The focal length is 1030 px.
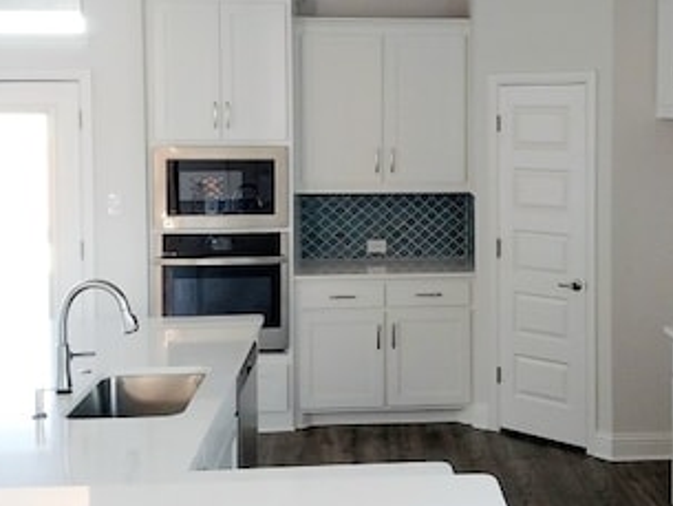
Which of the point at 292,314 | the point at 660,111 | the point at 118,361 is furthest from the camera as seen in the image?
the point at 292,314

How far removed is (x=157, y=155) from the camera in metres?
5.94

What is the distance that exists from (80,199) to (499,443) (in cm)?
270

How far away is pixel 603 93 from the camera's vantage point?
207 inches

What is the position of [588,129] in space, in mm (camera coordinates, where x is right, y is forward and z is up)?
(1330, 5333, 652)

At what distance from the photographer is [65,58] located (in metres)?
5.84

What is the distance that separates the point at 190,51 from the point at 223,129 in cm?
47

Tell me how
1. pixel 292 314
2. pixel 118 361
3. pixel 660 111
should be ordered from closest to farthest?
pixel 118 361
pixel 660 111
pixel 292 314

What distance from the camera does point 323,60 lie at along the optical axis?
20.1 ft

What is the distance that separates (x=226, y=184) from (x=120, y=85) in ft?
2.63

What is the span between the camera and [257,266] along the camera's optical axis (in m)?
5.99

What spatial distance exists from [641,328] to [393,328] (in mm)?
1467

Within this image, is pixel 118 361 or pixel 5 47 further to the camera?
pixel 5 47

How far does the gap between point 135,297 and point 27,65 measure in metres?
1.42

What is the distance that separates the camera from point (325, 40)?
6.13 meters

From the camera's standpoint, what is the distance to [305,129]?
6.20 meters

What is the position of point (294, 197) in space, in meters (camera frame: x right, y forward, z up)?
(-0.24, 6.13, 0.33)

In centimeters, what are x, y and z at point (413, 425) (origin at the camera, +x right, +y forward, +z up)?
(47, 624, -102)

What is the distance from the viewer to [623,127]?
5237mm

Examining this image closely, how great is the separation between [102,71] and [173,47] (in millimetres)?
408

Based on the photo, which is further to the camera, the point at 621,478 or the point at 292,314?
the point at 292,314

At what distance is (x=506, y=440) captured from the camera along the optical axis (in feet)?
19.1

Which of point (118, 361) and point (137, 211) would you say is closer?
point (118, 361)
